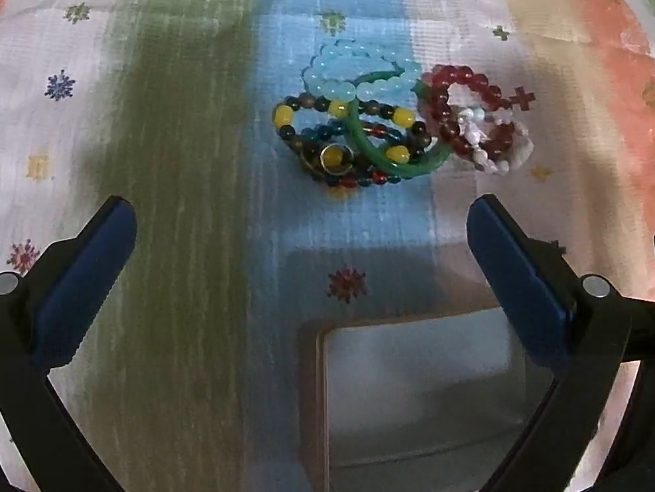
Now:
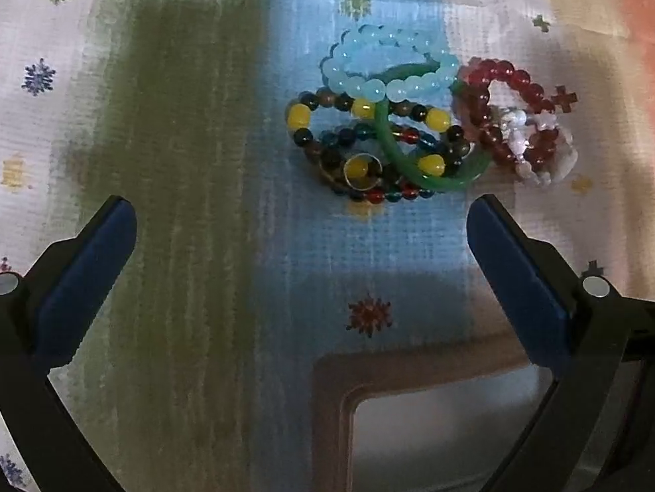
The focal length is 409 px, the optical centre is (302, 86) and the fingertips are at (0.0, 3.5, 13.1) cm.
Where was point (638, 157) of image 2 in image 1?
[599, 149]
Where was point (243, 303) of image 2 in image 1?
[237, 269]
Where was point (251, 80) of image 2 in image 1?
[243, 86]
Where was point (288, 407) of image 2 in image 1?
[276, 367]
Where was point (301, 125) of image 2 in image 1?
[285, 122]
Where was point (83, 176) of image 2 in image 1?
[101, 167]
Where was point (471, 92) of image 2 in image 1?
[433, 93]
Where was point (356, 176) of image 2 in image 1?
[332, 163]
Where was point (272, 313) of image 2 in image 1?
[262, 281]
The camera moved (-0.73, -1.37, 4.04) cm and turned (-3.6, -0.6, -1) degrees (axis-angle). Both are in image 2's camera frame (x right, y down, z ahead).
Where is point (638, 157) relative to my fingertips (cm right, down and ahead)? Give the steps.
Match in image 1: (599, 149)
Lens distortion: too large to triangulate
Estimated depth ~ 21.9 cm
Right of the camera ~ 24.5 cm
Down from the camera ~ 5.1 cm
Offset = (right, down, depth) - fingertips = (24.5, 5.1, 21.9) - (0.0, 3.5, 13.1) = (24.5, 1.6, 8.8) cm
Between the fingers? no
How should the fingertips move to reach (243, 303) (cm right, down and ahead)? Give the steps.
Match in image 1: (237, 269)
Lens distortion: too large to triangulate
Estimated depth ~ 16.6 cm
Right of the camera ~ -2.7 cm
Down from the camera ~ 9.8 cm
Offset = (right, down, depth) - fingertips = (-2.7, 9.8, 16.6) - (0.0, 3.5, 13.1) = (-2.7, 6.3, 3.5) cm
Between the fingers? no
